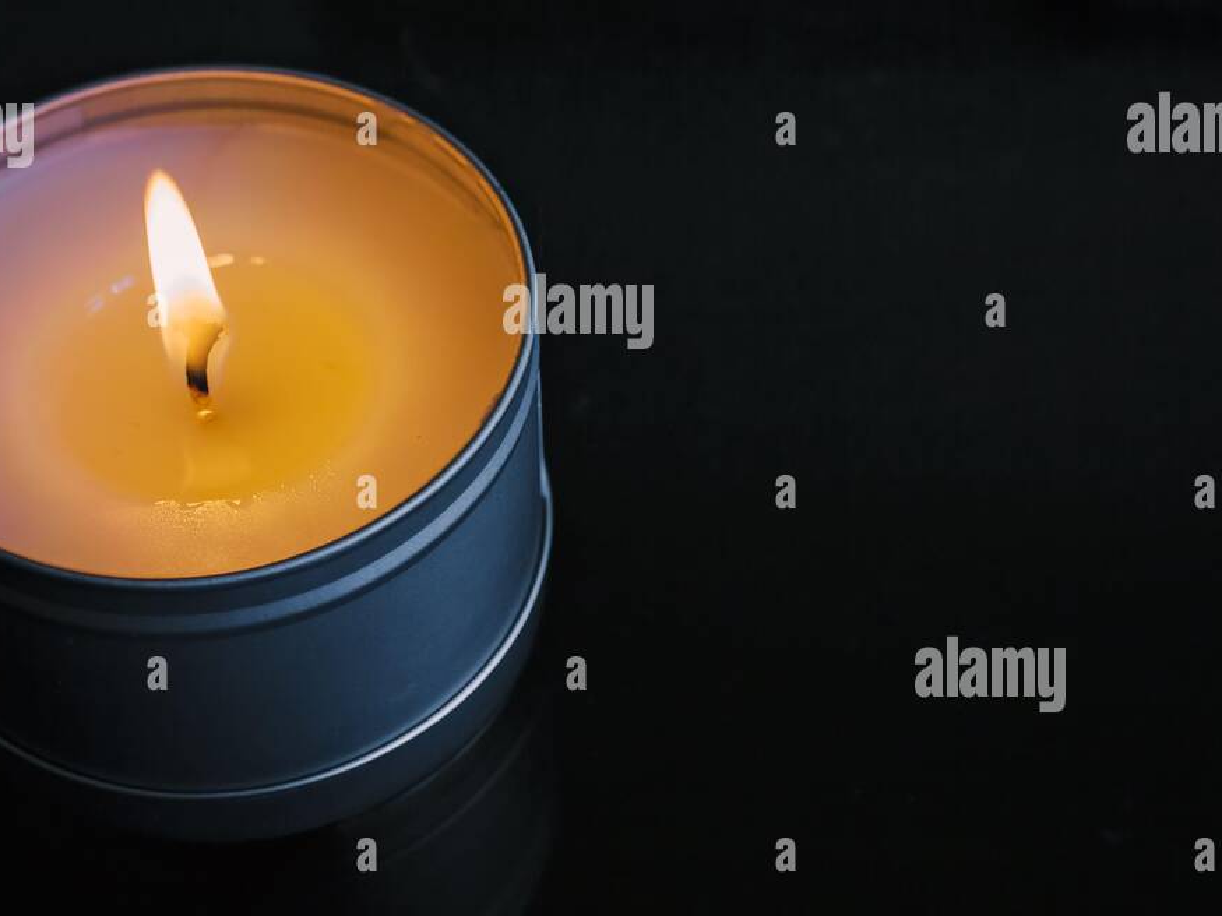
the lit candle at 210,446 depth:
39.4 centimeters.
